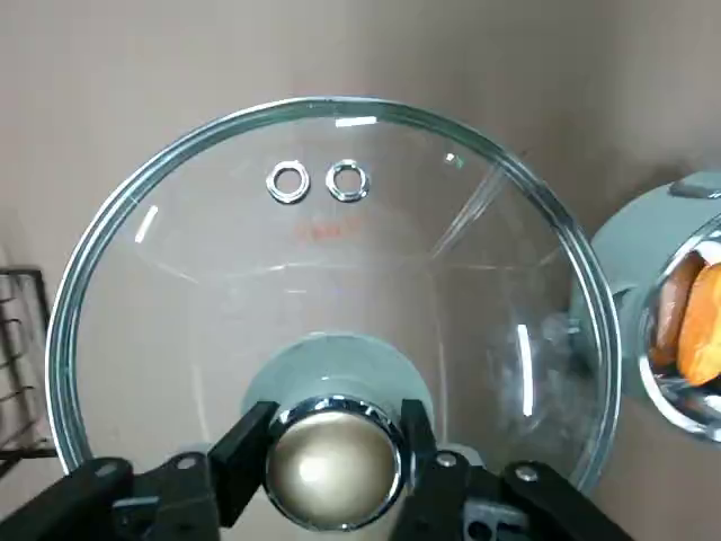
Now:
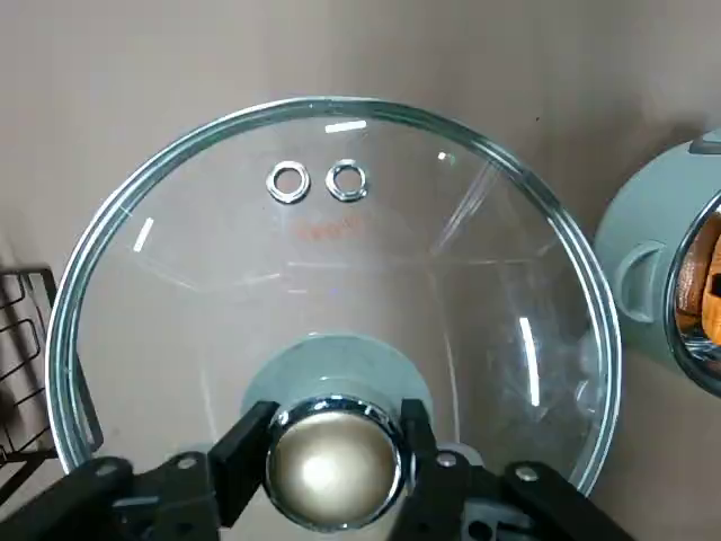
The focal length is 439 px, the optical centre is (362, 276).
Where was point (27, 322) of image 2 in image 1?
[14, 322]
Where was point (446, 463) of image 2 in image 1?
on the gripper
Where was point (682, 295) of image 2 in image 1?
[658, 334]
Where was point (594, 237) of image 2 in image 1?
hidden
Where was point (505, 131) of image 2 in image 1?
hidden
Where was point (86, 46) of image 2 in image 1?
[92, 60]
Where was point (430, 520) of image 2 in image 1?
on the gripper
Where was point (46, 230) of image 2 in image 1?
[41, 233]
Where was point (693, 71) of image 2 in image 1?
[676, 117]
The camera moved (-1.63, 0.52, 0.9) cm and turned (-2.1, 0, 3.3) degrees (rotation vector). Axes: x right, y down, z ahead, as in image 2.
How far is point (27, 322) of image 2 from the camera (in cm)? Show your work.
In image 1: (14, 322)
Lens distortion: small
Without the rotation = (14, 322) rotated by (2.1, 0, -3.3) degrees = (18, 326)
Disparity in x = 18 - 27 = -9 px, too small to triangulate
Depth ~ 48.0 cm
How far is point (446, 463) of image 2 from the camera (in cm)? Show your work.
In image 1: it moves with the camera, so can't triangulate
Depth ~ 10.4 cm
